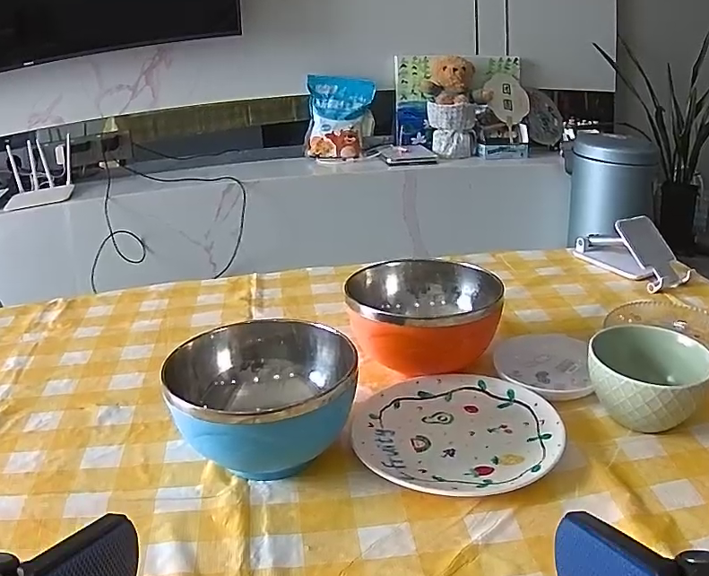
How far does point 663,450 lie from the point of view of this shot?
0.41 metres.

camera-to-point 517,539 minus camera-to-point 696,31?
-1.60 metres.

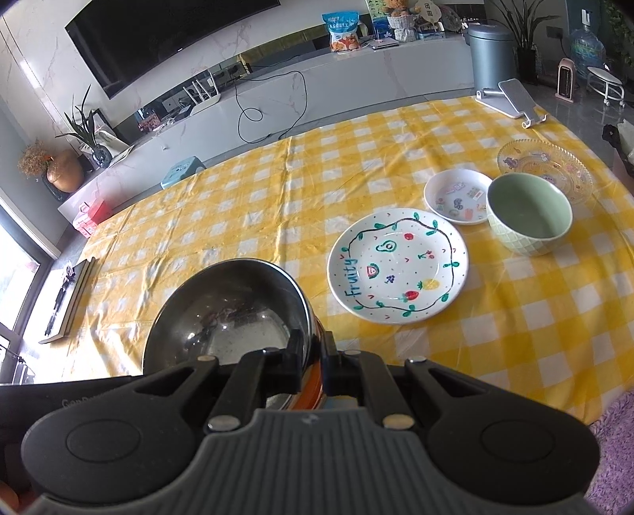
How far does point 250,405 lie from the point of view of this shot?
0.06 metres.

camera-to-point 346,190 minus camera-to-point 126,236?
-0.17 metres.

